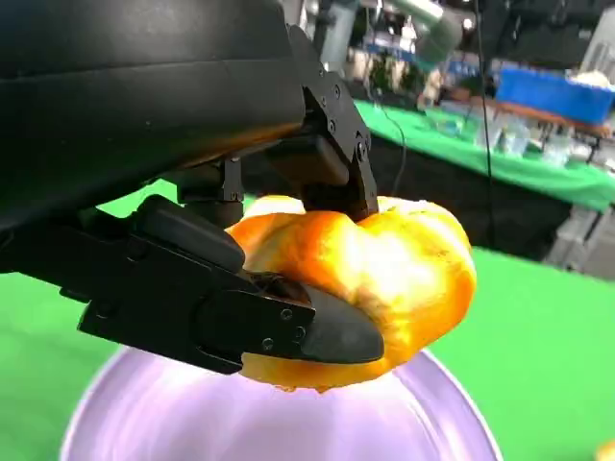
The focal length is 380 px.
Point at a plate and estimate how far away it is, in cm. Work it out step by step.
Location: (152, 407)
Opposite edges: (80, 404), (473, 404)
Apparent size = 473 - 80 = 393 px
True size ≈ 19.2 cm
Distance from the camera = focal length · true size / apparent size = 380 · 19.2 / 393 = 18.6 cm
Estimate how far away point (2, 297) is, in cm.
24.8
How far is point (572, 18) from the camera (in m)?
1.748
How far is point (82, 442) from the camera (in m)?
0.151
